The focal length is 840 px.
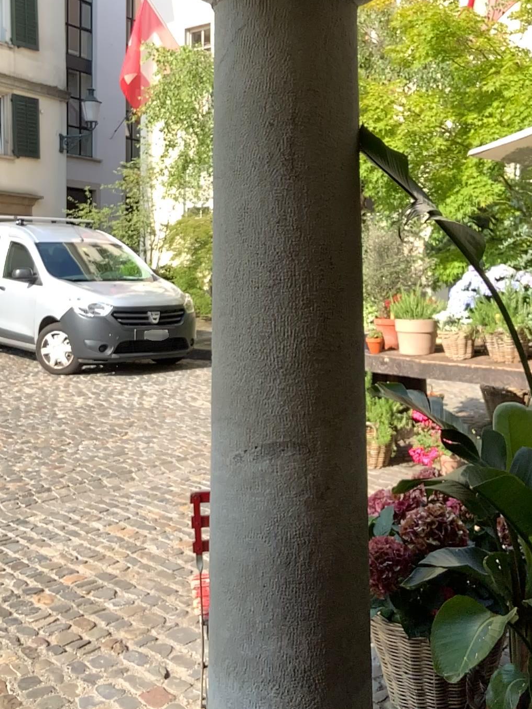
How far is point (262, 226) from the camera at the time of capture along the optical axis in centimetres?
185

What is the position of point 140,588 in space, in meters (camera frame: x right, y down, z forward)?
(-0.54, 1.00, 3.72)

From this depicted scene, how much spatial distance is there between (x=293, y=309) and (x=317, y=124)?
41 cm

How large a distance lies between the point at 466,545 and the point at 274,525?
735mm

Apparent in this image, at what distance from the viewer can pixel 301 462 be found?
6.24 feet

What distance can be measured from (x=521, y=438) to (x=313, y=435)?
1.91ft

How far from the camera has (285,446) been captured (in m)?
1.90

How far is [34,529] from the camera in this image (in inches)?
177

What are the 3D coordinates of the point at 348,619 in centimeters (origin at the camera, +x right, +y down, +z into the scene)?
(19, 62, 199)

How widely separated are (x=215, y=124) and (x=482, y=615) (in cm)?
122

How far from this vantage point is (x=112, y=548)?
417 cm

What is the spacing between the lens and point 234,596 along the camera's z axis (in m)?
1.98

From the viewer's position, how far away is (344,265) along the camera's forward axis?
1.91 meters

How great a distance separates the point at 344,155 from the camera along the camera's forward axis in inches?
74.5

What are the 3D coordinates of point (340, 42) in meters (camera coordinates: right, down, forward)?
(0.17, -0.70, 1.85)

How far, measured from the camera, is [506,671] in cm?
209
